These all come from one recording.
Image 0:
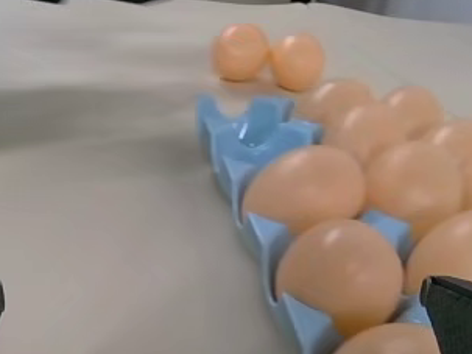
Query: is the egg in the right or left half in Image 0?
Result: Right
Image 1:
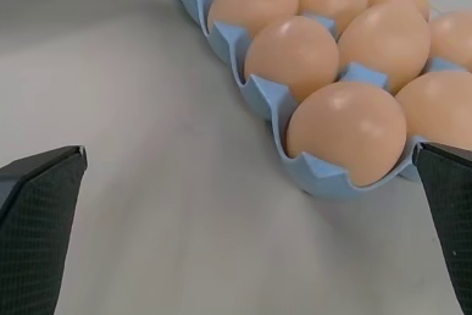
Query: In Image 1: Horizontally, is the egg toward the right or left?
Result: Right
